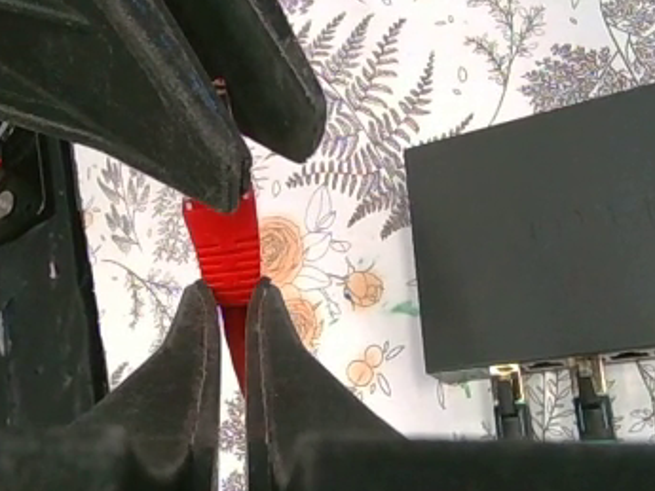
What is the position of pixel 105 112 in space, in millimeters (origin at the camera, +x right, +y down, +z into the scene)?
(-38, -23, 123)

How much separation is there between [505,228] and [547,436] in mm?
81

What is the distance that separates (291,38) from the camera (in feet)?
0.40

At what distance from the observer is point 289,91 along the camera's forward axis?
12.1cm

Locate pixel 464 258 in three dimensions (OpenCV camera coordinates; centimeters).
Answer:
(5.4, 0.5, 30.7)

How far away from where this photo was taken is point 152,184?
1.422ft

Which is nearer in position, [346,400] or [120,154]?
[346,400]

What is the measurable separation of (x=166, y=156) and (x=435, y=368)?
0.20 metres

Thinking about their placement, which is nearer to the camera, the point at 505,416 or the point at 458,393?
the point at 505,416

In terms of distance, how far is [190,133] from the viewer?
0.11m

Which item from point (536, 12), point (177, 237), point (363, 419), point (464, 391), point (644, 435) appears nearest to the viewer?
point (363, 419)

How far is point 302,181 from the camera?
1.268ft

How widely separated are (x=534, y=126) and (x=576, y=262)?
0.06 meters

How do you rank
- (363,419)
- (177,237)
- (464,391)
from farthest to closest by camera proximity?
(177,237) > (464,391) > (363,419)

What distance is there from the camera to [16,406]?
0.43 m

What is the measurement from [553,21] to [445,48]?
0.167 ft

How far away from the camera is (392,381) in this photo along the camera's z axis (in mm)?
332

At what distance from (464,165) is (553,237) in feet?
0.16

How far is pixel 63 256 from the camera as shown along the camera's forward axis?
0.45 metres

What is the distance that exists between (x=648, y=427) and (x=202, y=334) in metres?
0.22

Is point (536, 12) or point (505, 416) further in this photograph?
point (536, 12)

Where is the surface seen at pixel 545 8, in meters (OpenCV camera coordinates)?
(0.101, -0.111, 0.354)

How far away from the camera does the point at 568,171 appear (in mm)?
299
